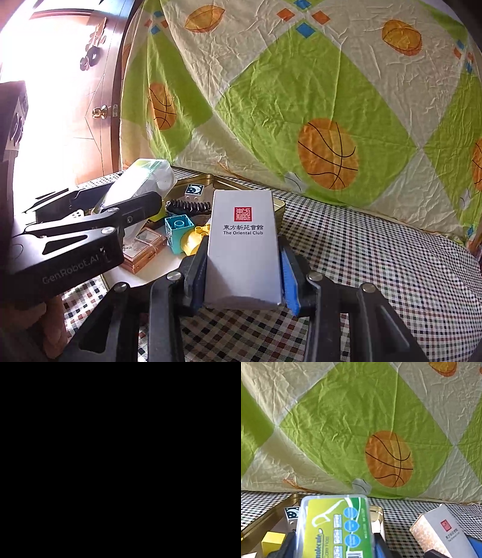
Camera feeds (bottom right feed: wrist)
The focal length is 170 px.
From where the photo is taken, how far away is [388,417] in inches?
18.06

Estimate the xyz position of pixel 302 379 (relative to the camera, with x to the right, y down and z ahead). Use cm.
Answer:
(-14.4, -22.1, 39.5)

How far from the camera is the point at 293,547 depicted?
8.8 centimetres

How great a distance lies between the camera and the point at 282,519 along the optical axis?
28.5 centimetres

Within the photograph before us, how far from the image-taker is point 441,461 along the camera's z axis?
1.697 feet

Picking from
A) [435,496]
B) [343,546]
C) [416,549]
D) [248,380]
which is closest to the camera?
[343,546]

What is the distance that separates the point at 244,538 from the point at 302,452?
29.8 cm

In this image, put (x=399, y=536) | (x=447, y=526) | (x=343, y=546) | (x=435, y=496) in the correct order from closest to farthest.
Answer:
(x=343, y=546) < (x=447, y=526) < (x=399, y=536) < (x=435, y=496)

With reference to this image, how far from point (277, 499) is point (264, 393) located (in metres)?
0.30

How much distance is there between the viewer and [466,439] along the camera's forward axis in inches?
20.82

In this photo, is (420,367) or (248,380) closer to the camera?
(248,380)

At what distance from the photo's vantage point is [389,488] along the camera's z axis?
50.0cm

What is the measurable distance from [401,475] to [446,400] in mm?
304

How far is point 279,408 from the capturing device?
0.40 metres

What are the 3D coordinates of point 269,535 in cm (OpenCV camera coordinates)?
(-11.9, 9.6, 17.9)

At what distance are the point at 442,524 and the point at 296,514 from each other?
0.24 metres

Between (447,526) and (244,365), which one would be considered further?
(244,365)

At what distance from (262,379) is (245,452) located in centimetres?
21.5

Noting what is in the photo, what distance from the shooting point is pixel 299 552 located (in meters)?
0.09

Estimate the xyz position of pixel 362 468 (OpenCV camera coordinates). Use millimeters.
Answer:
(3, 25, 467)

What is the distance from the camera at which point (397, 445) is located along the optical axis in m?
0.48

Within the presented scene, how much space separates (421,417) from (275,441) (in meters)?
0.43
